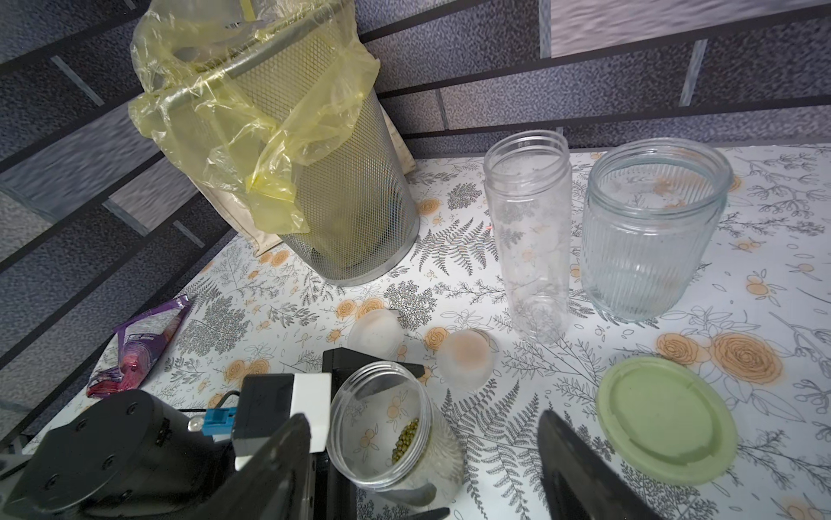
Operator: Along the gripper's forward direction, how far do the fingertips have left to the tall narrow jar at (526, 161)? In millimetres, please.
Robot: Around 144 mm.
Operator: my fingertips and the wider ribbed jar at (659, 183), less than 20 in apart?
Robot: Yes.
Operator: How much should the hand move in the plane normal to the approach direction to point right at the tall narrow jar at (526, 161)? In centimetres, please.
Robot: Right: 7.1 cm, then up: 5.7 cm.
